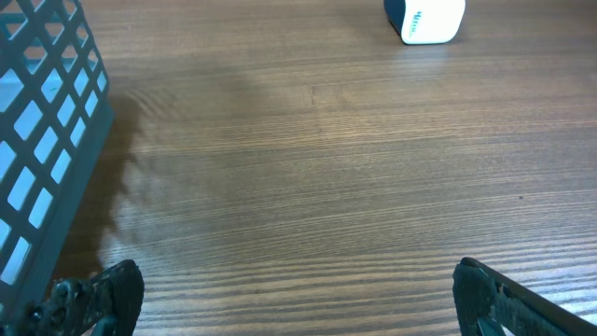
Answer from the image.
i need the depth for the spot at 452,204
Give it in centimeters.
Roughly 27.4 cm from the viewpoint.
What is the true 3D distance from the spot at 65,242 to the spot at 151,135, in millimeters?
That's roughly 125 mm.
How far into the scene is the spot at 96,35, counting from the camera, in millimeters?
Maybe 439 mm.
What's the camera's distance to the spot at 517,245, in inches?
9.9 in or so.
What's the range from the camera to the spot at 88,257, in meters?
I'd estimate 0.233 m.
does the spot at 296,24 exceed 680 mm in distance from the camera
Nope
